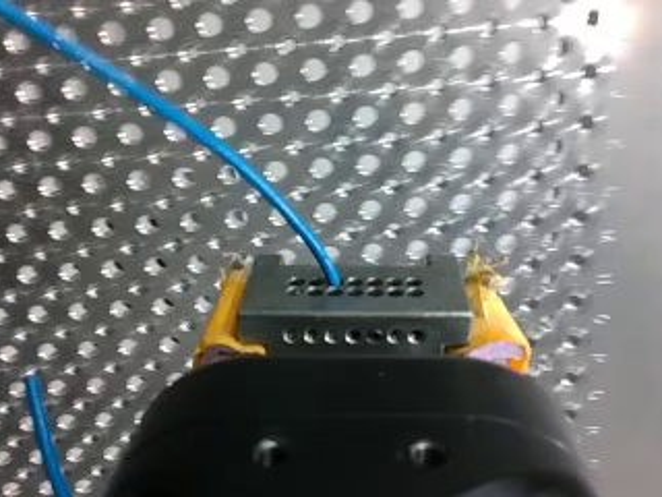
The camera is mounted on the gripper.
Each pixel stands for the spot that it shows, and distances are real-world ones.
The straight-line distance between point (139, 170) and point (83, 442) is 149 millimetres.
Between the connector at (350, 305) and point (263, 460), the one closer to the camera is point (263, 460).
Behind point (139, 170), at a greater camera distance, sits point (83, 442), by 50 millimetres.
Of point (458, 174) and point (470, 319), the one with the larger depth is point (458, 174).
